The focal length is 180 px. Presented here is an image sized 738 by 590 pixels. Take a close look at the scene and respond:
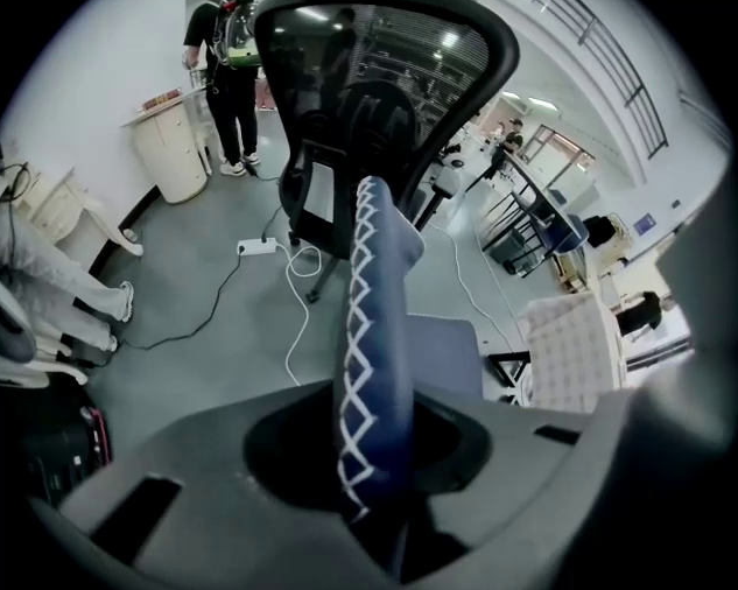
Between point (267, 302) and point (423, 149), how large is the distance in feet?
2.821

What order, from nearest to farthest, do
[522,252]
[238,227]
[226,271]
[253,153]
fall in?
1. [226,271]
2. [238,227]
3. [253,153]
4. [522,252]

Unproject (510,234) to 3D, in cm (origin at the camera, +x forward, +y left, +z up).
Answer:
(126.4, -124.3, 52.6)

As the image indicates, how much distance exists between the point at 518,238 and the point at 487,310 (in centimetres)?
81.3

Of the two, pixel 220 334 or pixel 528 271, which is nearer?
pixel 220 334

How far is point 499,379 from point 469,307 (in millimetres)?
549

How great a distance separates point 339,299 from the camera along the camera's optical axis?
2.967ft

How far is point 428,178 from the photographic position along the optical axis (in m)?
1.812

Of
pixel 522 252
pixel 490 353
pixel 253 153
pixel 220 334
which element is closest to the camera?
pixel 220 334

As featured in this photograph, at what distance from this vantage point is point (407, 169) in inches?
13.04

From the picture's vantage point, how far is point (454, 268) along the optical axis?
1.240 m

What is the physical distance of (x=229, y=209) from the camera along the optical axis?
0.937 metres

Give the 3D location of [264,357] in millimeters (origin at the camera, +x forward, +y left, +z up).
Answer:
(695, 470, -282)

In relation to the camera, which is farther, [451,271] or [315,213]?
[451,271]

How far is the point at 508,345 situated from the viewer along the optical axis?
110.4cm

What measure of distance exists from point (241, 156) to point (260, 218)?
895mm

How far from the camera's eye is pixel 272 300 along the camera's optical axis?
80.4 cm

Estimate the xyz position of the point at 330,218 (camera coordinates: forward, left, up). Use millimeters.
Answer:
(460, 107, 214)

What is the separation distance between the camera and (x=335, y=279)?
3.092 ft

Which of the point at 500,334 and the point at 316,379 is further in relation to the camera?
the point at 500,334

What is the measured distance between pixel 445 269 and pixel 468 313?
343 mm

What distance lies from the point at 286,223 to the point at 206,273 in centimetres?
55.8

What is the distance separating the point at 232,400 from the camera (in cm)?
57.7
